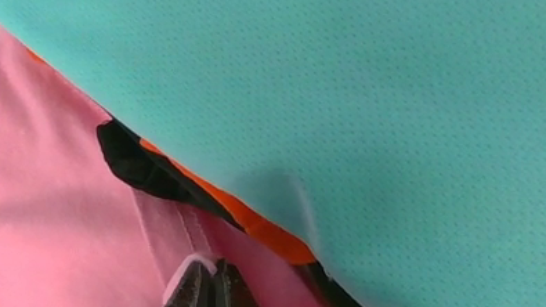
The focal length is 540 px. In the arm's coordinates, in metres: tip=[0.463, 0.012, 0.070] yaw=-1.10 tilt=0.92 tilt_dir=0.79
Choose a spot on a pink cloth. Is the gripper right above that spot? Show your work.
Pink cloth: at (15, 260)
Spot straight below the gripper: (265, 257)
Offset right in the picture: about -0.111 m
Offset up in the picture: about -0.005 m
Picture right, in the arm's axes = (cos(yaw), sin(yaw)) = (cos(-1.10), sin(-1.10)) = (0.454, -0.891)
Picture up, in the arm's axes = (-sin(yaw), cos(yaw)) = (0.891, 0.454)
Move = offset right * picture right + offset up * picture up = -0.111 * (0.454, -0.891) + (-0.005) * (0.891, 0.454) = (-0.055, 0.097) m
Target = tip + move = (0.463, 0.012) + (-0.055, 0.097) = (0.408, 0.109) m
Distance to move = sqrt((-0.055)^2 + 0.097^2) = 0.112 m
Lined up (within 0.02 m)? 0.112 >= 0.02, so no
